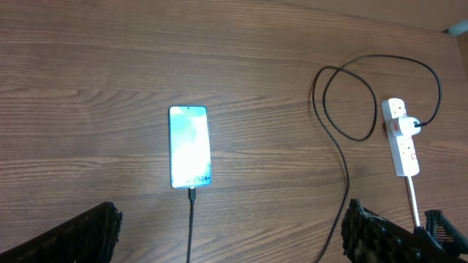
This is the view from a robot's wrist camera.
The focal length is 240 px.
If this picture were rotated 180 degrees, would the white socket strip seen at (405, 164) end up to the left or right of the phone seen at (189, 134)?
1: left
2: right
1
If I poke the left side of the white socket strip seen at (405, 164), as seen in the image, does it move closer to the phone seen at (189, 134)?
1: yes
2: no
2
